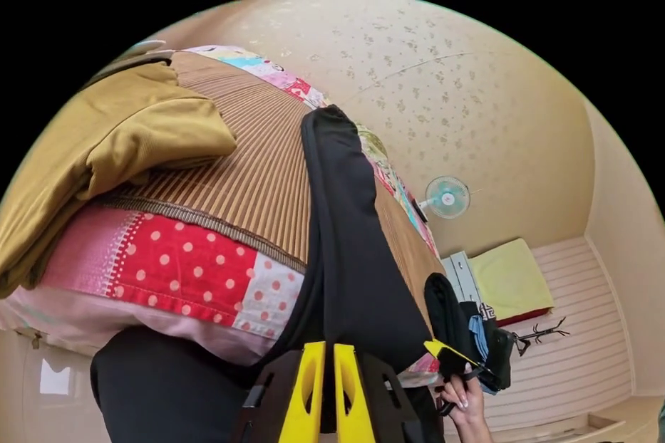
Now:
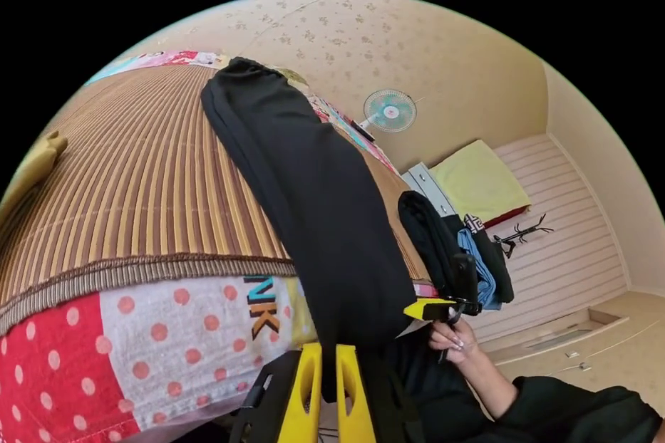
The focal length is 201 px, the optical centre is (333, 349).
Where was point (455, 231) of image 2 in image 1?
[469, 315]
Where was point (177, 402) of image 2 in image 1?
[259, 328]
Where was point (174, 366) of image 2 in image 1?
[271, 308]
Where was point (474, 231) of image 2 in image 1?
[485, 318]
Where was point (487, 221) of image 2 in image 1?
[508, 318]
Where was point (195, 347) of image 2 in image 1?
[285, 305]
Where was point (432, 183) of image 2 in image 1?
[467, 272]
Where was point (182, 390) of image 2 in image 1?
[266, 323]
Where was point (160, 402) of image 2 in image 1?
[252, 321]
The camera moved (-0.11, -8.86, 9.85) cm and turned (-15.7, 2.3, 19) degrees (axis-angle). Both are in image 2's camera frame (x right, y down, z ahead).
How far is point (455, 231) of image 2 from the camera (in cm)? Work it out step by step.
Match in image 1: (469, 315)
Lens distortion: too large to triangulate
Depth by eye ≈ 60.8 cm
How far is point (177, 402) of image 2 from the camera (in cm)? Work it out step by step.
Match in image 1: (259, 328)
Lens distortion: too large to triangulate
Depth by eye ≈ 11.0 cm
